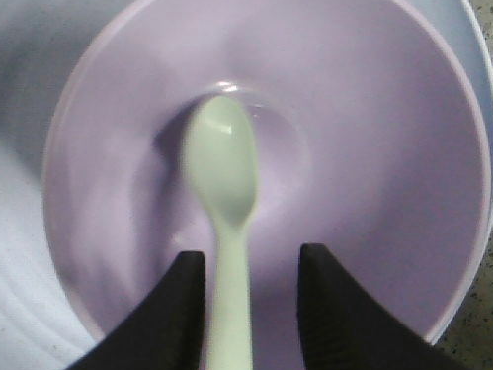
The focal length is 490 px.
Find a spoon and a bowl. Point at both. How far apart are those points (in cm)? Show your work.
Spoon: at (219, 150), depth ≈ 16.3 cm
Bowl: at (358, 98), depth ≈ 17.2 cm
Offset in the image plane ≈ 5.2 cm
Depth offset = 17.2 - 16.3 = 0.9 cm
Straight-line distance = √(offset in the image plane² + depth offset²) = √(5.2² + 0.9²) = 5.3 cm
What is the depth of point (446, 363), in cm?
7.1
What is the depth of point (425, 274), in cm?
15.2
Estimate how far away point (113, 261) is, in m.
0.143
